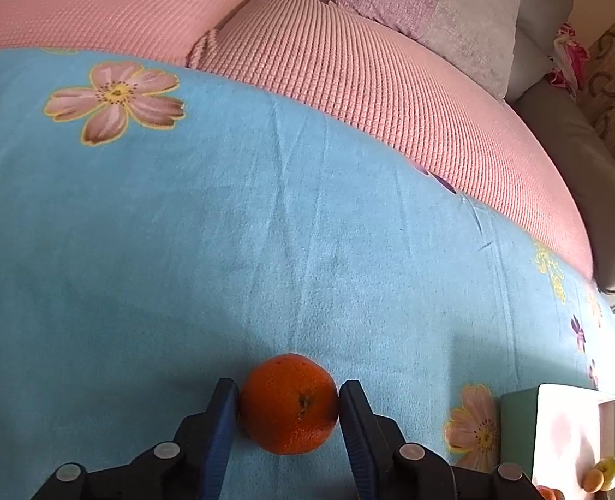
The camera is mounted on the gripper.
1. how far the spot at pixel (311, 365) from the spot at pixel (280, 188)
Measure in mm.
102 mm
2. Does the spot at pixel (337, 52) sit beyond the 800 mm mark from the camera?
no
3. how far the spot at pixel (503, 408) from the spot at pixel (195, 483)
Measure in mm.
201 mm
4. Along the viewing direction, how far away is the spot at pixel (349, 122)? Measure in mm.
285 mm
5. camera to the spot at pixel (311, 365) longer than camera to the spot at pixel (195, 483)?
yes
